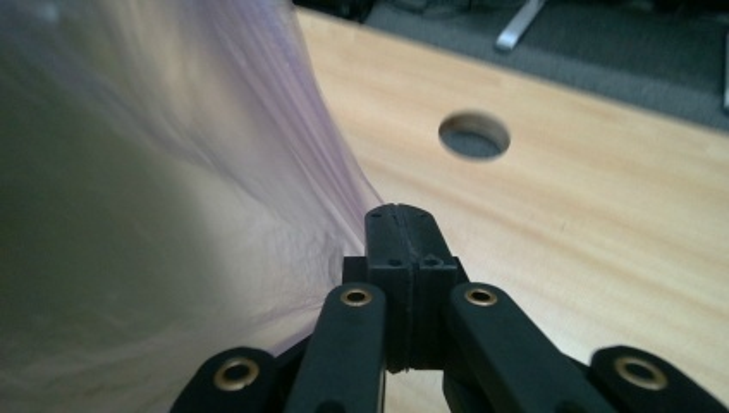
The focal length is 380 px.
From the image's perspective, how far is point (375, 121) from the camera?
27.2 cm

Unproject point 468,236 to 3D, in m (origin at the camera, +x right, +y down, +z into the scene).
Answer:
(0.060, 0.017, 0.214)

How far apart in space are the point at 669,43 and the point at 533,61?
55.4 cm

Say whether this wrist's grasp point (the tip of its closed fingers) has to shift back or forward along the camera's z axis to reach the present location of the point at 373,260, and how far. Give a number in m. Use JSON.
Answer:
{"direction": "back", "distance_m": 0.030}

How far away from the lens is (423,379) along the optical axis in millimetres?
170

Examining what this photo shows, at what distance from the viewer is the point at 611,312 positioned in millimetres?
186

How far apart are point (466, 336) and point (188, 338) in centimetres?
16.6

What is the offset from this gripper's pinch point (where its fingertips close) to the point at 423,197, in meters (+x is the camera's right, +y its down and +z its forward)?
(0.028, -0.012, 0.120)

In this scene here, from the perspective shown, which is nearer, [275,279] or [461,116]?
[275,279]

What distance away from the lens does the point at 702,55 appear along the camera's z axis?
1386 millimetres

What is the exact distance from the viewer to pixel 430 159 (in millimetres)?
251

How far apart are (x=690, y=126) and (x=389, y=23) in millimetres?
1505

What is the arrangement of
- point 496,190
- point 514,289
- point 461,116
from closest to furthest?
point 514,289 → point 496,190 → point 461,116

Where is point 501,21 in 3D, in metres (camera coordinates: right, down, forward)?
(0.579, -0.779, 1.566)

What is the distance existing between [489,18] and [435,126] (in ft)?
5.19

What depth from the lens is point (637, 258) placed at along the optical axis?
204mm

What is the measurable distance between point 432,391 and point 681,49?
1.85m

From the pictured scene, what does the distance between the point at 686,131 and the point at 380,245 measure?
0.29 meters

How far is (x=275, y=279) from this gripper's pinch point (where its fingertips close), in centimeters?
10.9

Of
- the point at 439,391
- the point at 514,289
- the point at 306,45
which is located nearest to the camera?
the point at 439,391

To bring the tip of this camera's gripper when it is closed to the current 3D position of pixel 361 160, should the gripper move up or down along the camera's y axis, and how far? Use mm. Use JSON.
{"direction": "up", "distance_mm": 37}

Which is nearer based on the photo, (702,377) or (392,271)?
(392,271)

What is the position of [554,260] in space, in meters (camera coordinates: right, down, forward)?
(0.104, 0.030, 0.204)

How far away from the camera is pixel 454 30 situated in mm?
1536

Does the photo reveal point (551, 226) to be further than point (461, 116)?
No

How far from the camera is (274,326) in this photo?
189mm

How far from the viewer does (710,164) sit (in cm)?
24.4
